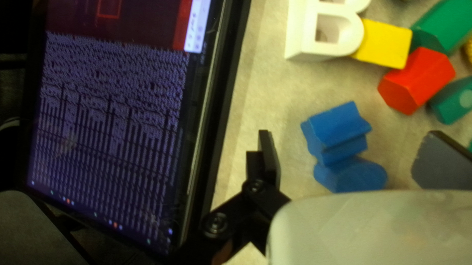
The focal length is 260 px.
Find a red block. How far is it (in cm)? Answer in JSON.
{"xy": [418, 81], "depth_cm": 20.5}
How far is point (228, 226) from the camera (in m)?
0.096
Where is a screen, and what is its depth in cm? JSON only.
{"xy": [113, 137], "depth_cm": 23.8}
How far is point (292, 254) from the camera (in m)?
0.067
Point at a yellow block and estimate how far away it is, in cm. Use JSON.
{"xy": [385, 44], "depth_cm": 19.9}
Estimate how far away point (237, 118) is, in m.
0.228
